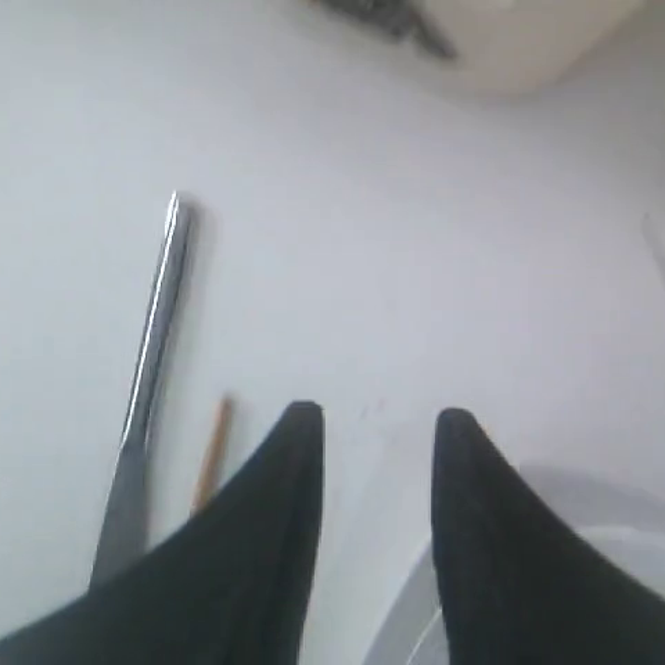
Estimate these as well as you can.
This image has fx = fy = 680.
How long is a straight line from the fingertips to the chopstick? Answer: 18.4 centimeters.
